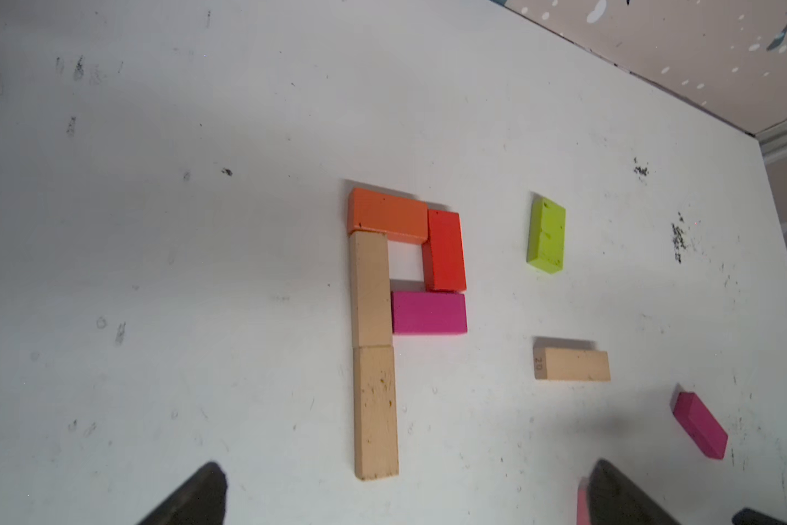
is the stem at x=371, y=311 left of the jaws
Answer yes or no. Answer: Yes.
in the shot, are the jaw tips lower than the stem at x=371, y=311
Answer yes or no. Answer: Yes.
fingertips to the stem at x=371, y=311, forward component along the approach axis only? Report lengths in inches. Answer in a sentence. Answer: The remaining forward travel before the fingers are even with the stem at x=371, y=311 is 5.9 in.
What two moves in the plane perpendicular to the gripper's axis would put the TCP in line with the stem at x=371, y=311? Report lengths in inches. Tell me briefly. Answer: It's 0.9 in to the left and 2.0 in down.
